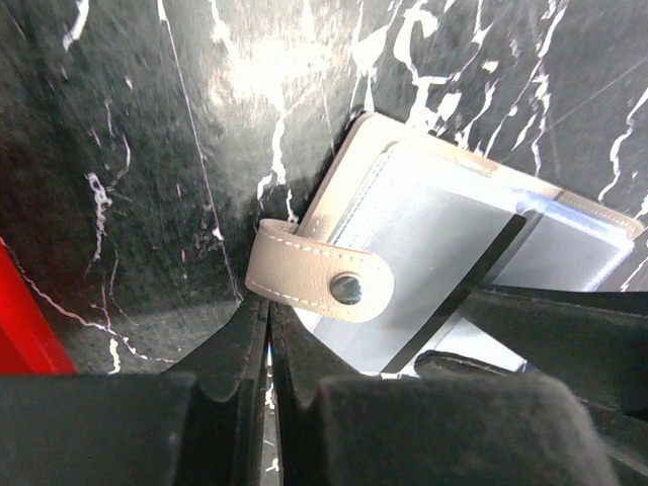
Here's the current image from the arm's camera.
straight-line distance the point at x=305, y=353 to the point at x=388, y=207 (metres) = 0.07
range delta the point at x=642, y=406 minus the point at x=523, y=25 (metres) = 0.03
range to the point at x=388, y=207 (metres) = 0.14
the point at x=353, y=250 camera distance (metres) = 0.12
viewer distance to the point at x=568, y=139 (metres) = 0.17
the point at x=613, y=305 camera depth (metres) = 0.15
